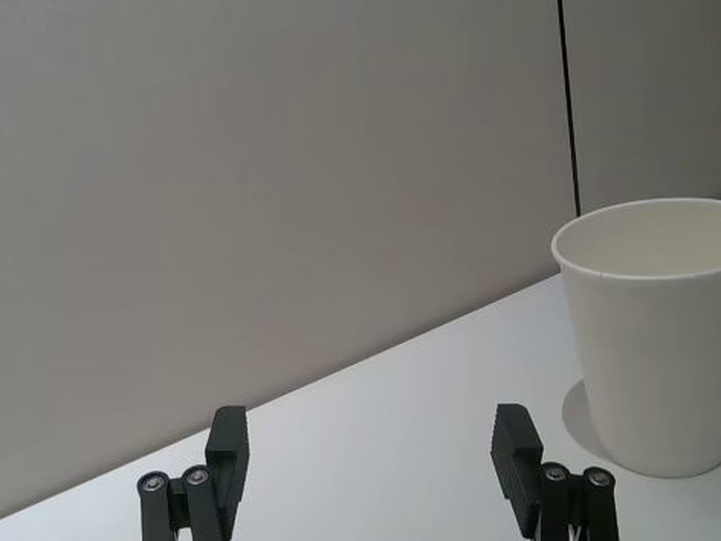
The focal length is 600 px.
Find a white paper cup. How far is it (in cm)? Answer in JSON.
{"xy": [665, 336], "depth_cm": 23.9}
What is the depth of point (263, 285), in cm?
40.1
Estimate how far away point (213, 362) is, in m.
0.403
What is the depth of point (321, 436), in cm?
37.6
